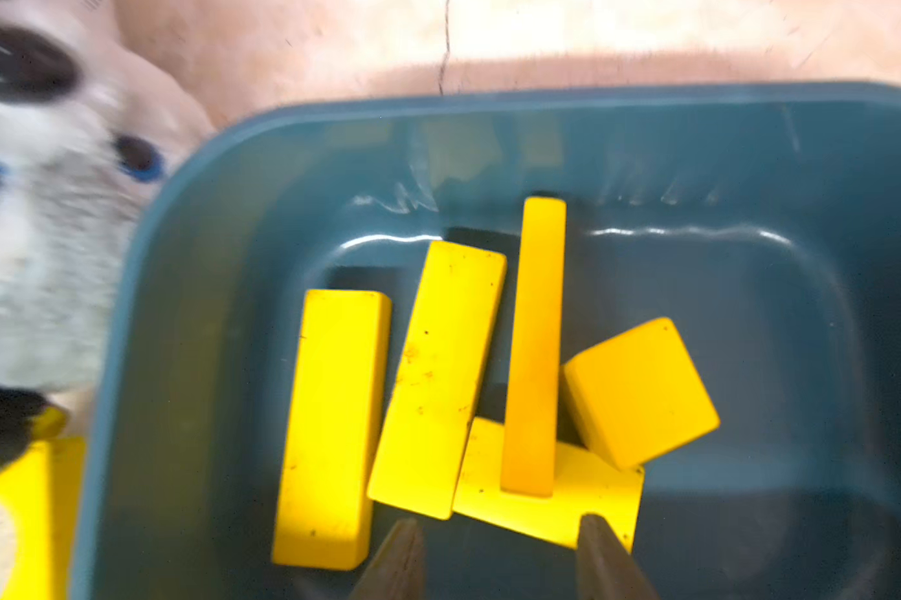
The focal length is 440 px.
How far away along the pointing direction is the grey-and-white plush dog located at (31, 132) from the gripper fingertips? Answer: The approach-axis offset between the TCP and the grey-and-white plush dog located at (31, 132) is 5.5 centimetres.
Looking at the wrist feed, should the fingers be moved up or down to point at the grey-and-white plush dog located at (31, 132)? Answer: Aiming the end effector at the grey-and-white plush dog located at (31, 132) requires, in the camera image, a move up.
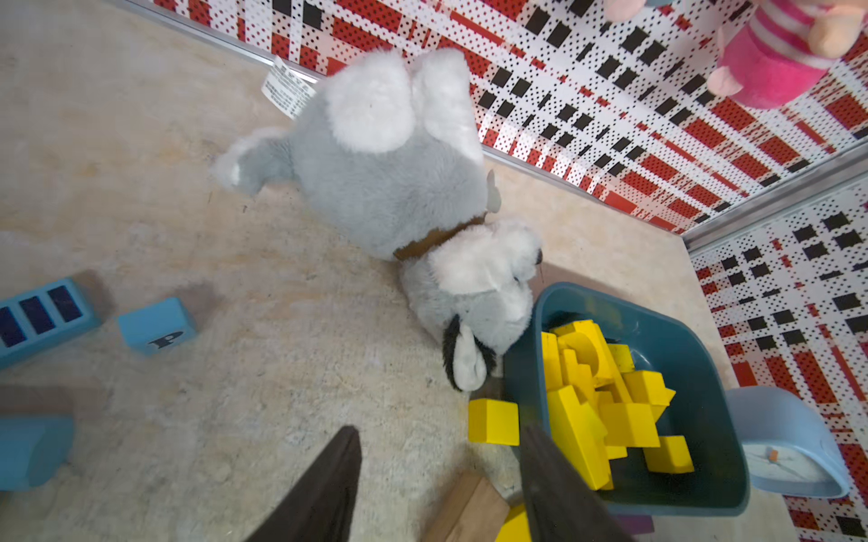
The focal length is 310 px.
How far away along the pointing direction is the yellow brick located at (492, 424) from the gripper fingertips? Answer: The approach-axis offset between the TCP and the yellow brick located at (492, 424) is 9.8 centimetres.
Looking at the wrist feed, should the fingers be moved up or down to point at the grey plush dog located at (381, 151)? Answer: Aiming the end effector at the grey plush dog located at (381, 151) requires, in the camera image, a move up.
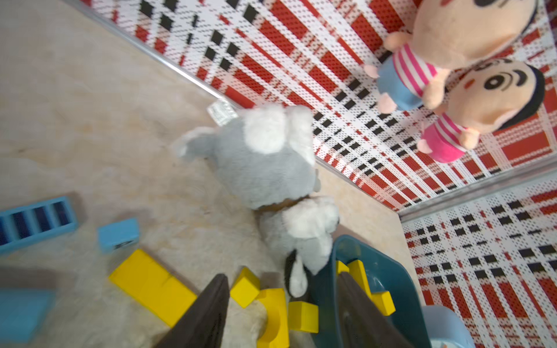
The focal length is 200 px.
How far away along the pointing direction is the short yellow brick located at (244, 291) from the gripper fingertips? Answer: The approach-axis offset between the TCP and the short yellow brick located at (244, 291) is 9.1 centimetres.
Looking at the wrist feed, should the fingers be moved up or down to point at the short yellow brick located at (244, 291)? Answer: Aiming the end effector at the short yellow brick located at (244, 291) requires, in the camera image, a move down.
